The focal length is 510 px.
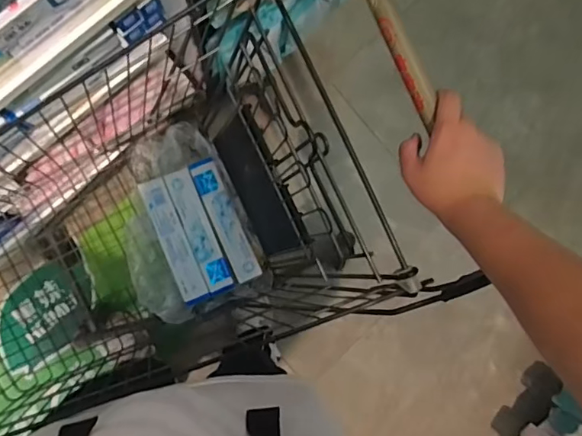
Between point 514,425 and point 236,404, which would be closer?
point 236,404

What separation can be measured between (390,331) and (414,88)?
99.5cm

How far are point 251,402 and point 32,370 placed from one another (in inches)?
21.68

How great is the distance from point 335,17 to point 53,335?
0.998 m

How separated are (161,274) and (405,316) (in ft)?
2.439

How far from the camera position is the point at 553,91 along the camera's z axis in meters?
1.490

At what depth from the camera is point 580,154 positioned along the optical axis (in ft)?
4.983

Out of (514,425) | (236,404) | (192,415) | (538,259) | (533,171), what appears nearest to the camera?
(538,259)

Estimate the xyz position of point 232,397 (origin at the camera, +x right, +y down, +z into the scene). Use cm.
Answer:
(-6.4, 19.7, 56.1)

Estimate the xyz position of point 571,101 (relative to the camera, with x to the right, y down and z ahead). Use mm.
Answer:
(817, -339, 1492)

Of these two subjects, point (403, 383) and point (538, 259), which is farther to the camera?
point (403, 383)

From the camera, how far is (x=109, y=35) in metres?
0.887

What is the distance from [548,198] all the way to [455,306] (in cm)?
47.1

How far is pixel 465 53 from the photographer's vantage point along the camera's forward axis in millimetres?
1491

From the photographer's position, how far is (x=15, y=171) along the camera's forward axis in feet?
3.116

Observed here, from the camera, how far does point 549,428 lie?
4.274 ft

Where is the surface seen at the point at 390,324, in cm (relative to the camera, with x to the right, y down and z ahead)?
(27.8, 29.7, 142.5)

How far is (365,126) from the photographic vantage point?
1.518 m

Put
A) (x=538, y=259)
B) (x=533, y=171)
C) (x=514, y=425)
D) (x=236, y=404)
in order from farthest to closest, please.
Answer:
(x=533, y=171) > (x=514, y=425) > (x=236, y=404) > (x=538, y=259)

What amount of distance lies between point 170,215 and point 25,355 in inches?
14.19

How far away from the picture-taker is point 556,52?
58.02 inches

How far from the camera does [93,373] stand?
81.6 centimetres

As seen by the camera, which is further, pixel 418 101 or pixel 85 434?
pixel 418 101
